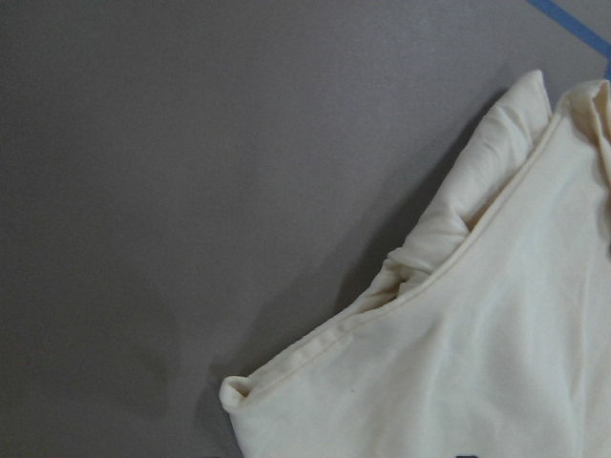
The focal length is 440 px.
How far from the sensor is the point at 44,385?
0.161 meters

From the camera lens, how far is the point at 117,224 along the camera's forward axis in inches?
6.77

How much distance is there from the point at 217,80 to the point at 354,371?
5.30 inches

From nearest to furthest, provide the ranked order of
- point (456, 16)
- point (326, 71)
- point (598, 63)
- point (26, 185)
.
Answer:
point (26, 185), point (326, 71), point (456, 16), point (598, 63)

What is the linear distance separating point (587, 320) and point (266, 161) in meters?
0.197

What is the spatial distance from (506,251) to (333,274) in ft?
0.252

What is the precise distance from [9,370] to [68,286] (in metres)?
0.035

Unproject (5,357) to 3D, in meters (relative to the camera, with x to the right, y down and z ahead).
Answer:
(-0.107, 0.045, 0.158)

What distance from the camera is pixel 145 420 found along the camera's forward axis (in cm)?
17.2

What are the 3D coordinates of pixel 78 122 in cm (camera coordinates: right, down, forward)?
(-8.6, -4.1, 16.9)

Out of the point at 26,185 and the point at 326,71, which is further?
the point at 326,71

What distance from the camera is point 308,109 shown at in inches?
7.85

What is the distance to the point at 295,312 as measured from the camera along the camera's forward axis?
194 millimetres

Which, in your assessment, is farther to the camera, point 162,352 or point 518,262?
point 518,262

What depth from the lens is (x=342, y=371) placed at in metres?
0.183

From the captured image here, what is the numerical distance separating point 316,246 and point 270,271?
2.4 cm

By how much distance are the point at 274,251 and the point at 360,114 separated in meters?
0.077

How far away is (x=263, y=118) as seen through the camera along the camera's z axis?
0.192m

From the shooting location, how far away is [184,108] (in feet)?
0.597

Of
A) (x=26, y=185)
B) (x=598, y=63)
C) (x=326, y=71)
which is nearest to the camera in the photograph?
(x=26, y=185)

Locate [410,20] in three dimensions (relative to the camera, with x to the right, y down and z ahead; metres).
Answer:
(0.052, -0.105, 0.220)

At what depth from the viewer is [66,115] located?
167 millimetres

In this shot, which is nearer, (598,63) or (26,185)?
(26,185)
